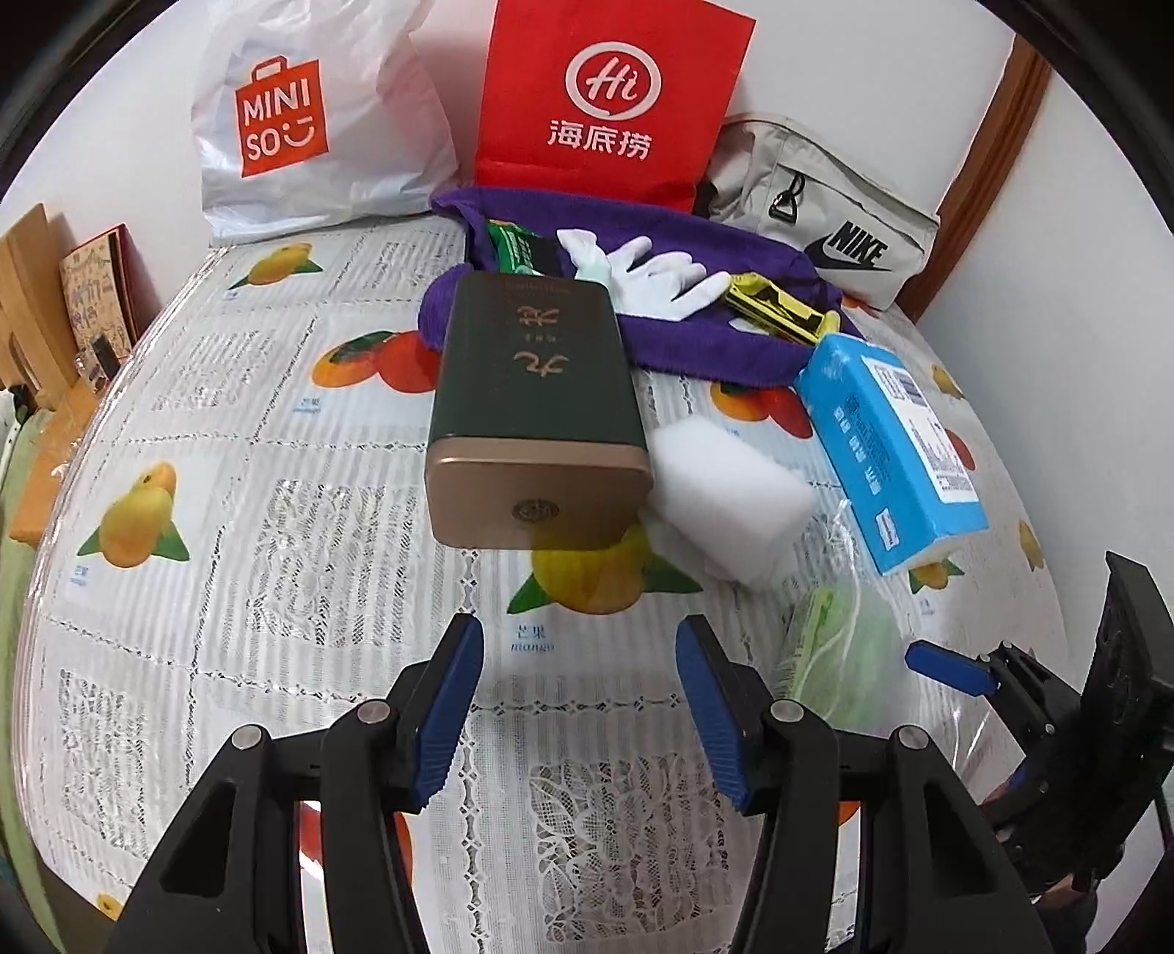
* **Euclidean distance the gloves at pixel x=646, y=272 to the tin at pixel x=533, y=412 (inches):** 9.0
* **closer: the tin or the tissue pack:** tin
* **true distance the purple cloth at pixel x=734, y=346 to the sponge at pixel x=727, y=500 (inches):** 5.1
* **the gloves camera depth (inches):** 12.4
